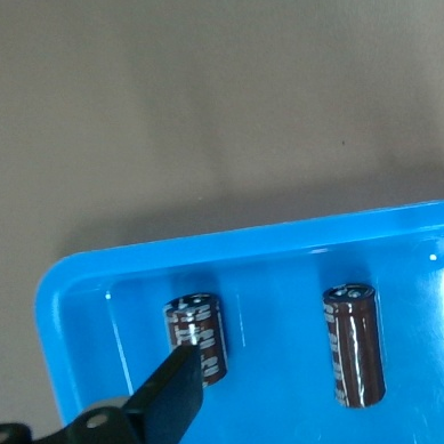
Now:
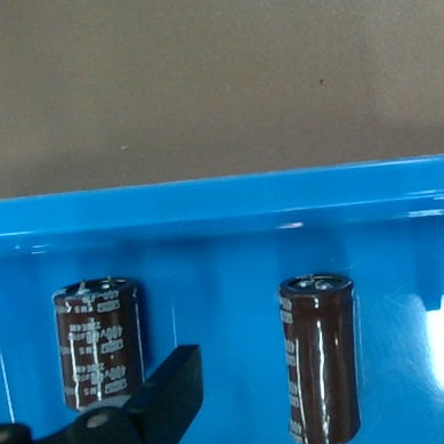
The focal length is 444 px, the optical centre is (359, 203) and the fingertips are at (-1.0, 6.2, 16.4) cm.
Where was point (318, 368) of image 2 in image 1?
[354, 352]
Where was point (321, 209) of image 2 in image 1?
[349, 242]
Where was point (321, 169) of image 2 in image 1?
[347, 215]
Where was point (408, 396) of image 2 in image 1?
[419, 369]
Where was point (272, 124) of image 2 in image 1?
[308, 176]
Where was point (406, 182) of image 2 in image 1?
[410, 221]
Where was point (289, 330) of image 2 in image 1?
[332, 327]
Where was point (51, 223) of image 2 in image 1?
[146, 262]
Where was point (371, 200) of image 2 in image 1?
[385, 235]
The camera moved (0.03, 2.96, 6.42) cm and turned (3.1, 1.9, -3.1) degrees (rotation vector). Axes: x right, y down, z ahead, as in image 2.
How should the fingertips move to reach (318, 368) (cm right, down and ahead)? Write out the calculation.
Same point in image 1: (354, 352)
Lens distortion: small
Without the rotation = (354, 352) rotated by (-3.1, -1.9, 3.1) degrees = (330, 379)
Disparity in x = 330 - 318 = 12 px
Pixels from centre = 330 - 359 = -29 px
Depth = (focal length × move right - pixels from centre × move ahead) / disparity = (444 × 0.03 - (-29) × 6.42) / 12 = (13.32 - (-186.18)) / 12 = 199.5 / 12 = 16.6 cm
Right of the camera = (x - centre x) × depth / focal length = (318 - 359) × 16.6 / 444 = -1.5 cm
Down from the camera = (y - centre y) × depth / focal length = (368 - 203) × 16.6 / 444 = 6.2 cm
Offset = (right, down, depth) - fingertips = (-1.5, 6.2, 16.6) - (-1.0, 6.2, 16.4) = (-0.5, 0.0, 0.2) cm
Between the fingers? yes
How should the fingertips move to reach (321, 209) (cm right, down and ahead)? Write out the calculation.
Same point in image 1: (349, 242)
Lens distortion: small
Without the rotation = (349, 242) rotated by (-3.1, -1.9, 3.1) degrees = (331, 265)
Disparity in y = 265 - 209 = 56 px
Pixels from centre = 265 - 203 = 62 px
Depth = (focal length × move down - pixels from centre × move ahead) / disparity = (444 × 2.96 - 62 × 6.42) / 56 = (1314.24 - 398.04) / 56 = 916.2 / 56 = 16.4 cm
Right of the camera = (x - centre x) × depth / focal length = (321 - 359) × 16.4 / 444 = -1.4 cm
Down from the camera = (y - centre y) × depth / focal length = (209 - 203) × 16.4 / 444 = 0.2 cm
Offset = (right, down, depth) - fingertips = (-1.4, 0.2, 16.4) - (-1.0, 6.2, 16.4) = (-0.4, -6.0, 0.0) cm
Between the fingers? no
